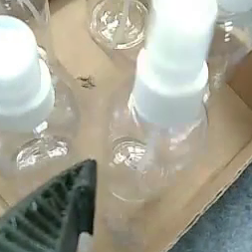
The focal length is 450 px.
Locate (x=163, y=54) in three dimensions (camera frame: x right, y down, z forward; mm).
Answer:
(11, -22, 136)

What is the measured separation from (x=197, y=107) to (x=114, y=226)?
112 millimetres

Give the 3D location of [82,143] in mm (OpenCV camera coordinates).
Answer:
(-25, 10, 257)

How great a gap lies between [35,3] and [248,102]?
0.147 metres

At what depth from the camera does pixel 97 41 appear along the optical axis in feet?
0.894

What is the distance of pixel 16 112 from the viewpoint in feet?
0.453

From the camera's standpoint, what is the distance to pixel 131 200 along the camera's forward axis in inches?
9.83

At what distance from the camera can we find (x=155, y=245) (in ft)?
0.759

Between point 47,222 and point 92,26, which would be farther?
point 92,26

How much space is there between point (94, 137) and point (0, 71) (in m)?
0.144

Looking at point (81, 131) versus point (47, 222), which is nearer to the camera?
point (47, 222)

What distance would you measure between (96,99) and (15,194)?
0.228 ft

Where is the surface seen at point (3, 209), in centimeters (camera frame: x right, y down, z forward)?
(-5.4, 3.6, 20.2)

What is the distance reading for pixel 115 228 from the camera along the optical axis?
244 mm

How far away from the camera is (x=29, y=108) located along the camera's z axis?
13.8cm

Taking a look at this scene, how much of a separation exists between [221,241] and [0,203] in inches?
4.67

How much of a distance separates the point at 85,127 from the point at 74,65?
0.040 m

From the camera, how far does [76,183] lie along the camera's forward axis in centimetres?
11.7

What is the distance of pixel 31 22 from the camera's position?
0.185 metres

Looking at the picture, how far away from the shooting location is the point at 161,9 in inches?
5.12
